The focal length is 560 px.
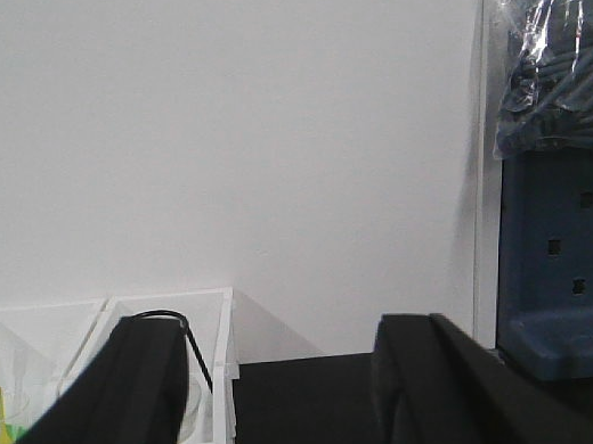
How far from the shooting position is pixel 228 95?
646 millimetres

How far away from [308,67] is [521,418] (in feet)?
1.971

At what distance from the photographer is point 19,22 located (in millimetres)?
605

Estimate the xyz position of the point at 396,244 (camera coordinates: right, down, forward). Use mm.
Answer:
(125, 28, 719)

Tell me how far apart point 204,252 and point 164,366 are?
61.5 cm

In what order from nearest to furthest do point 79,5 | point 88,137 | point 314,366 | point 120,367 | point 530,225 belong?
point 120,367, point 79,5, point 88,137, point 530,225, point 314,366

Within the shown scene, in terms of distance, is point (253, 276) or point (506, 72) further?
point (253, 276)

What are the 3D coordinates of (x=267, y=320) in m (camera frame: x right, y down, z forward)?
(-0.038, 0.128, 0.740)

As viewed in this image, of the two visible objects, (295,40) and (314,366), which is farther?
(314,366)

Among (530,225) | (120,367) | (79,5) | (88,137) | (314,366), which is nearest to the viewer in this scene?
(120,367)

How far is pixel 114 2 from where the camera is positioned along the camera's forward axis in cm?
60.5

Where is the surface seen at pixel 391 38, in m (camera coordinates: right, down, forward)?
(0.107, -0.209, 0.640)

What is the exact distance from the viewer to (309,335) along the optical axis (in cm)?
75.1

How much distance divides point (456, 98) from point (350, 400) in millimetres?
375

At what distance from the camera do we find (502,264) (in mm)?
719

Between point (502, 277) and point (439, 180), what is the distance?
0.148 meters

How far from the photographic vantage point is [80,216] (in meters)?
0.679

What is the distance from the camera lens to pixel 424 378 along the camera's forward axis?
9.3 centimetres

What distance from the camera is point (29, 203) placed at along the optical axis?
26.35 inches

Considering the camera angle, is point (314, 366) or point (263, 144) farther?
point (314, 366)

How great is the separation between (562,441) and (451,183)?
650mm

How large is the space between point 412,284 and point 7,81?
0.540 m

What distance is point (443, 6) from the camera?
633 millimetres
